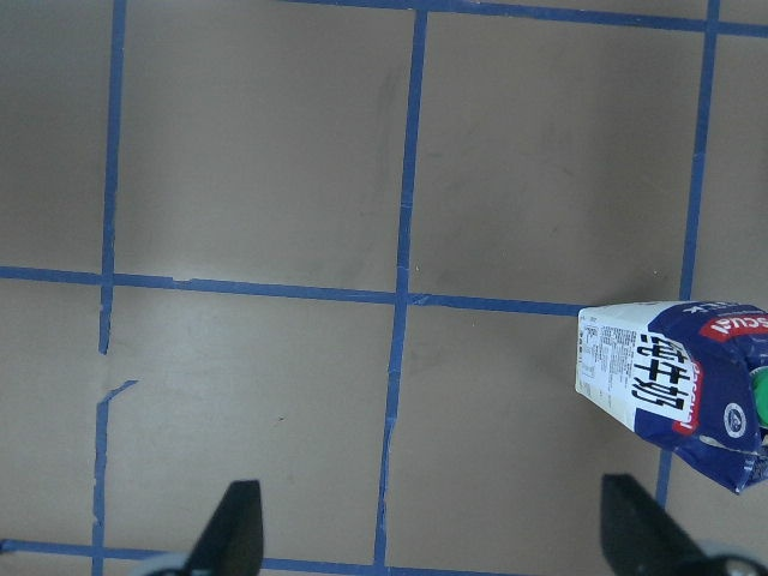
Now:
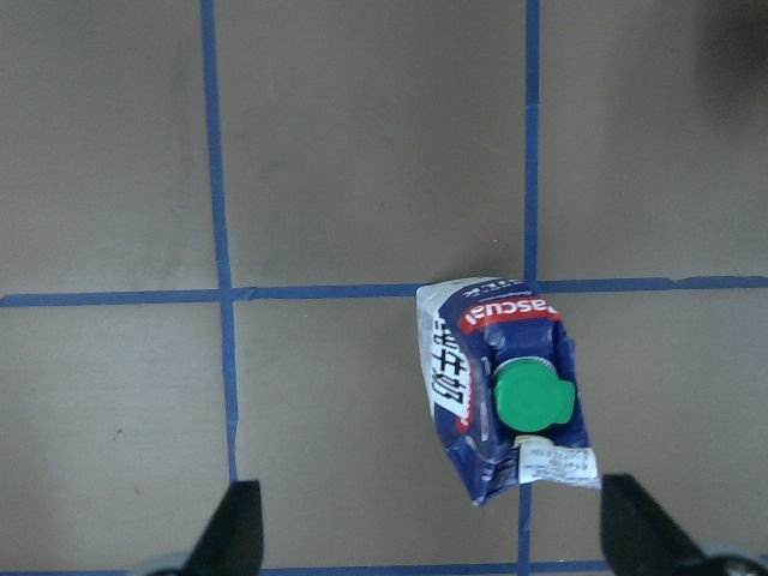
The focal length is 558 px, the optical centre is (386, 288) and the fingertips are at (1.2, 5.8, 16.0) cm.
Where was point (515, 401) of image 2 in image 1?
[766, 405]
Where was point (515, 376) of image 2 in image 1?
out of view
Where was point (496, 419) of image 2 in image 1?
[757, 418]
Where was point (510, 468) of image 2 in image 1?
[764, 462]
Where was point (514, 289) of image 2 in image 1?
[744, 308]
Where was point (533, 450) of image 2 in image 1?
out of view
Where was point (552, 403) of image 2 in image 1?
out of view
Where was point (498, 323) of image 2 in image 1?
[746, 334]
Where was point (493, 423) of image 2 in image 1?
[755, 421]
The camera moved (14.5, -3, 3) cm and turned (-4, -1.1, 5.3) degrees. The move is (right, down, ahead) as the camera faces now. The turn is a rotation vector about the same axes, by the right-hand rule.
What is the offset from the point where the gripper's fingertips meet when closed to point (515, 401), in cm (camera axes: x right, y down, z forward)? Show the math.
Same point in image 1: (766, 405)
Lens distortion: small
With the camera's turn undone = (766, 405) rotated by (4, 1.1, -5.3) degrees = (785, 330)
Shift in x = 785 − 515 = 270 px
Pixels from centre = 785 − 386 = 399 px
Depth = (focal length × move right − pixels from centre × move ahead) ÷ shift = (558 × 14.5 − 399 × 3) ÷ 270 = (8091 − 1197) ÷ 270 = 6894 ÷ 270 = 25.5 cm
Right of the camera = (x − centre x) × depth ÷ focal length = (515 − 386) × 25.5 ÷ 558 = 5.9 cm
Down from the camera = (y − centre y) × depth ÷ focal length = (401 − 288) × 25.5 ÷ 558 = 5.2 cm
Offset = (right, down, depth) − fingertips = (5.9, 5.2, 25.5) − (1.2, 5.8, 16.0) = (4.7, -0.6, 9.5) cm
Would the fingertips close on that exact spot? no
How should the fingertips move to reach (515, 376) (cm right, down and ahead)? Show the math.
Same point in image 1: out of view, so can't triangulate
Depth ≈ 24.7 cm
Right of the camera = (x − centre x) × depth ÷ focal length = (515 − 386) × 24.7 ÷ 558 = 5.7 cm
Down from the camera = (y − centre y) × depth ÷ focal length = (376 − 288) × 24.7 ÷ 558 = 3.9 cm
Offset = (right, down, depth) − fingertips = (5.7, 3.9, 24.7) − (1.2, 5.8, 16.0) = (4.5, -1.9, 8.7) cm
Would the fingertips close on that exact spot? no
